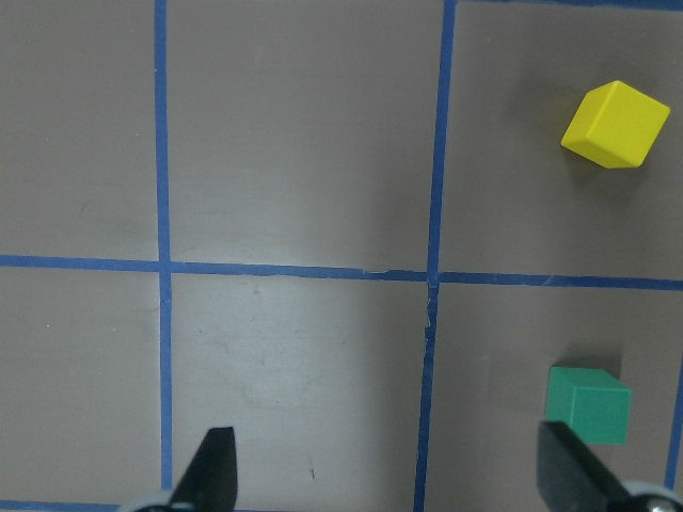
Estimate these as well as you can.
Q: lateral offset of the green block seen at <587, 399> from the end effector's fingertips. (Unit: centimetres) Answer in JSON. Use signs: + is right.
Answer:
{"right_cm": 18.8}
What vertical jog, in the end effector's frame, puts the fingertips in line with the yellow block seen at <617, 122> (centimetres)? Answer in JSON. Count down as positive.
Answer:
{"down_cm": -13.6}
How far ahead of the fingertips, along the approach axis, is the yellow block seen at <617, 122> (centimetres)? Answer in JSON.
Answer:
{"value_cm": 23.8}
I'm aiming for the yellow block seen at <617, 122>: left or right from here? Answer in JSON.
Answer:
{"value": "right"}
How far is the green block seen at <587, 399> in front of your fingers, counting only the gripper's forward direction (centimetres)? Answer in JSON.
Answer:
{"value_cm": 24.4}
